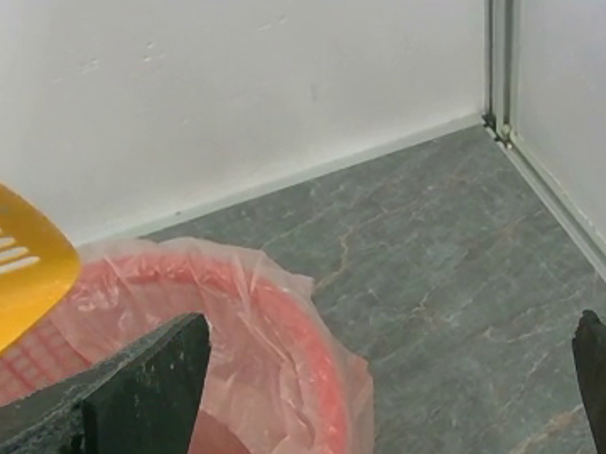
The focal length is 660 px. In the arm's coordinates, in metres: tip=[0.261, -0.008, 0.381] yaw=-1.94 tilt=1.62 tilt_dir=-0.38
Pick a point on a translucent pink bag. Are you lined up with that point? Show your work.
Translucent pink bag: pixel (282, 443)
Spot straight below the gripper: below the picture
Error right in the picture ~ -0.071 m
Error up in the picture ~ 0.055 m
Picture right, in the arm's axes = (cos(yaw), sin(yaw)) = (cos(-1.94), sin(-1.94)) = (-0.361, -0.933)
Picture up, in the arm's axes = (-sin(yaw), cos(yaw)) = (0.933, -0.361)
Move = error right * picture right + error up * picture up = -0.071 * (-0.361, -0.933) + 0.055 * (0.933, -0.361) = (0.077, 0.046) m
Target = tip + move = (0.261, -0.008) + (0.077, 0.046) = (0.338, 0.038) m
Length of the move = sqrt(0.077**2 + 0.046**2) = 0.090 m
Lined up (within 0.02 m)? 0.090 >= 0.02, so no
